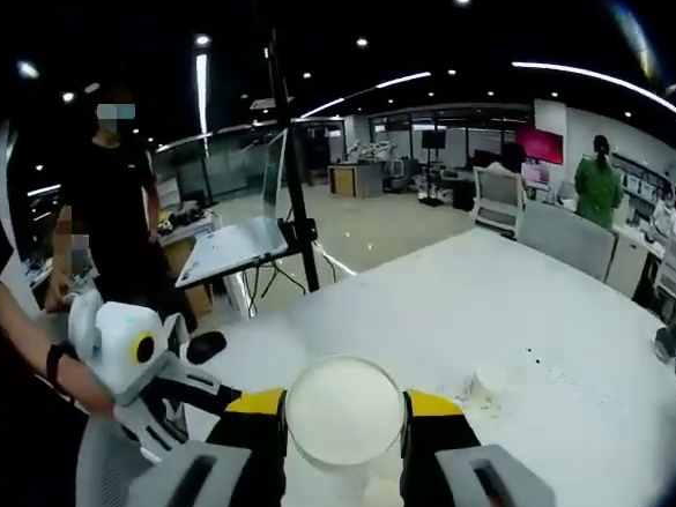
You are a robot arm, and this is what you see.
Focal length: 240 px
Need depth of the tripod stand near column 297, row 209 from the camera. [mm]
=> 627 mm
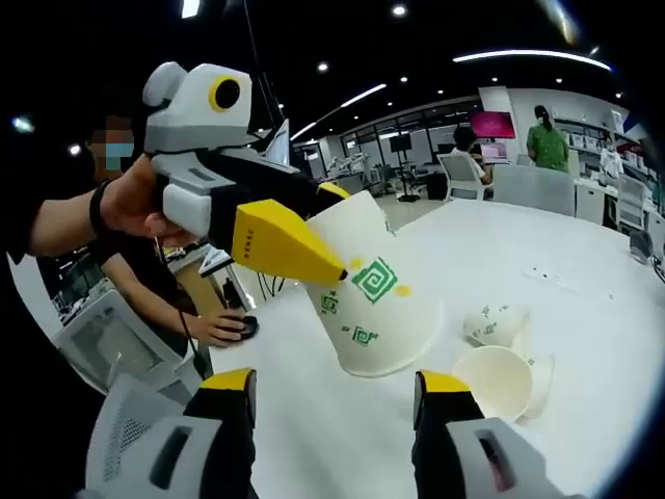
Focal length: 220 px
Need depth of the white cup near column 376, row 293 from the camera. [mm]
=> 93 mm
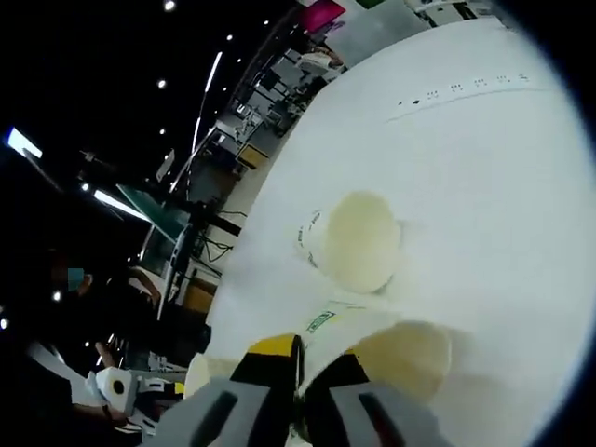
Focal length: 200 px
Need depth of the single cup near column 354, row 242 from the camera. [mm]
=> 129 mm
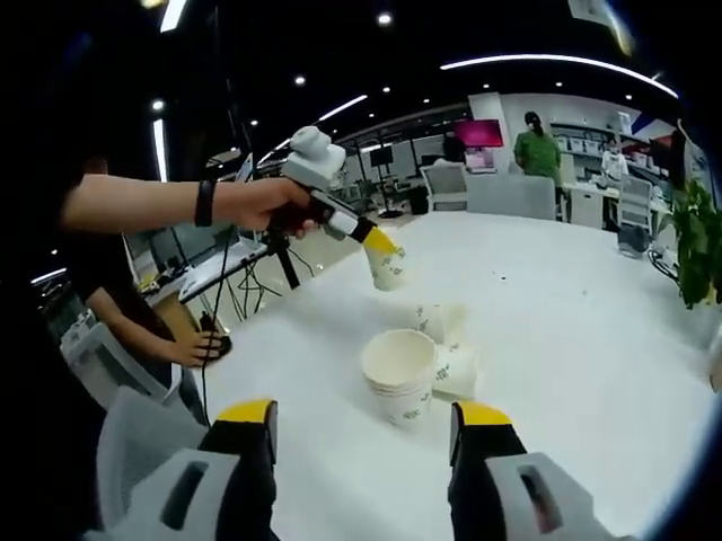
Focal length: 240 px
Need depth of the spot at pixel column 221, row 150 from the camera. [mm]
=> 3418 mm
